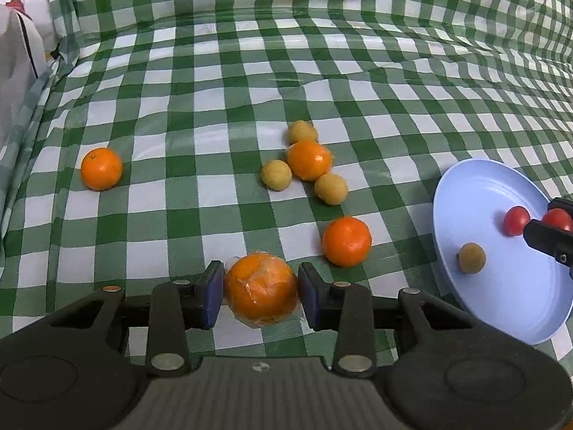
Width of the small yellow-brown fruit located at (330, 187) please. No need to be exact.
3 cm
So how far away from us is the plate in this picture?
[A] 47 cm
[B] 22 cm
[B]
